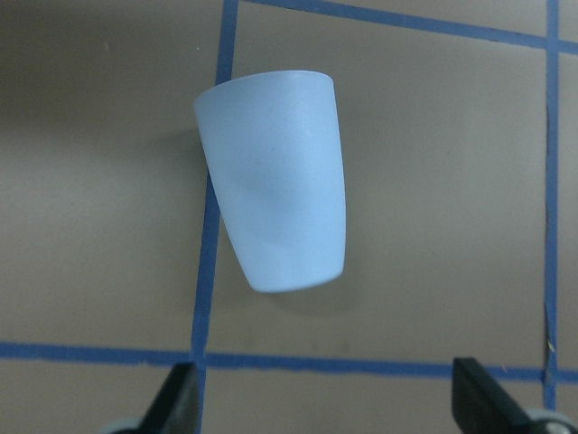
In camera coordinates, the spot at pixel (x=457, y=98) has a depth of 295 mm.
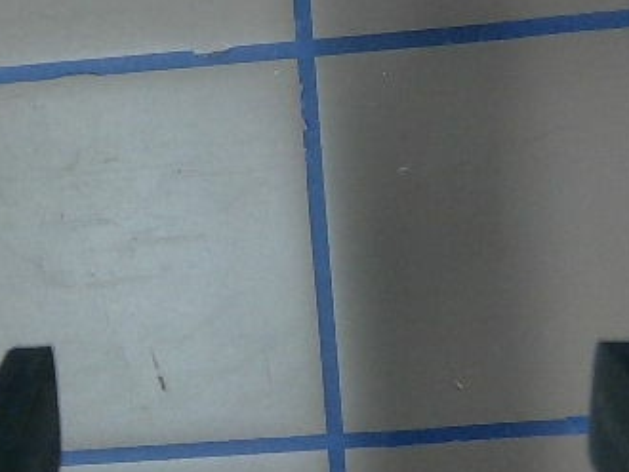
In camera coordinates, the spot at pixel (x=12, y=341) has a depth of 533 mm.
